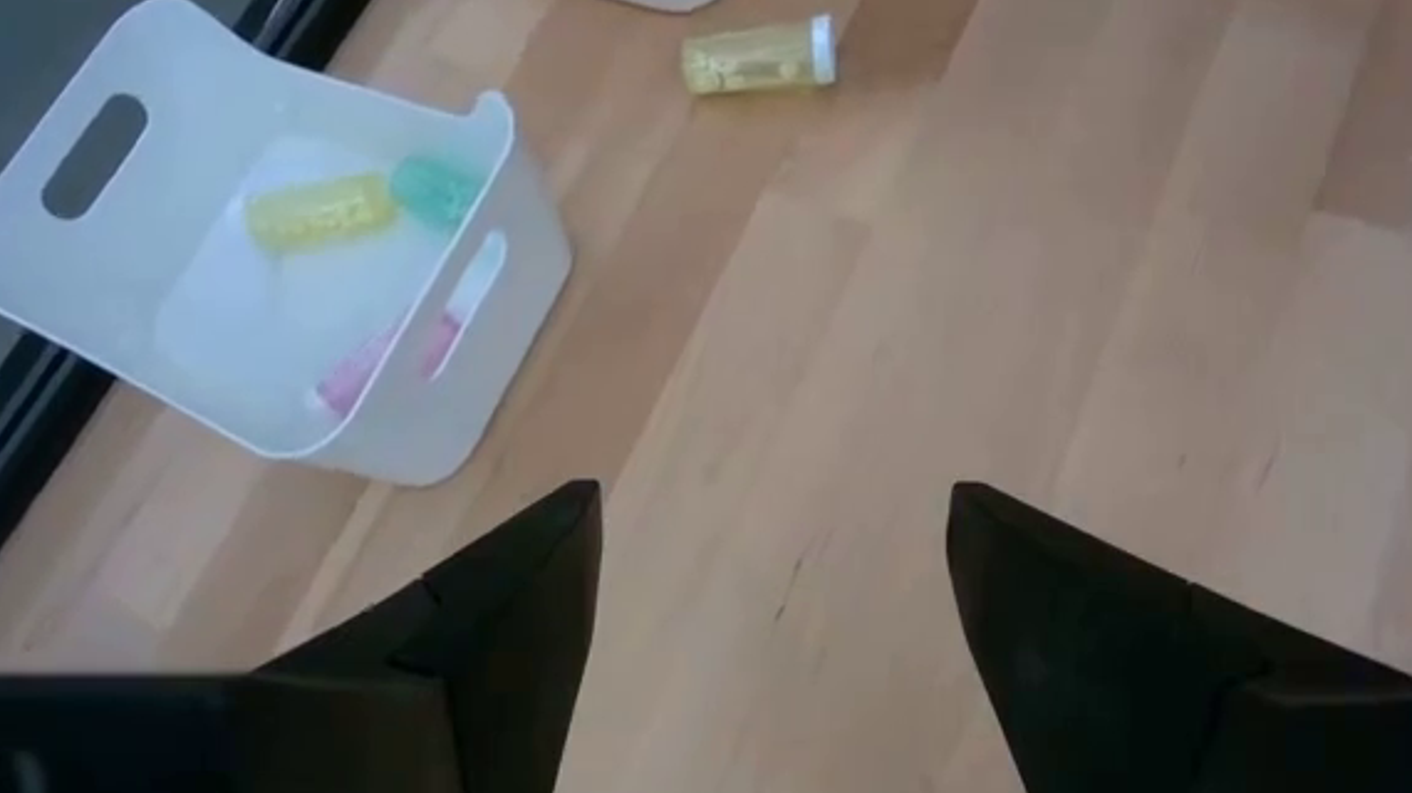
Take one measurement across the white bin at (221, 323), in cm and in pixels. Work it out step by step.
Actual span ~ 20.3 cm
Edge pixels: (59, 101), (523, 352)
Span in the image = sqrt((523 - 59)**2 + (352 - 101)**2) = 528 px
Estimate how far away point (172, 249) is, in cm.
34.2
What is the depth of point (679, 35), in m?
0.364
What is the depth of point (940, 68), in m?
0.333
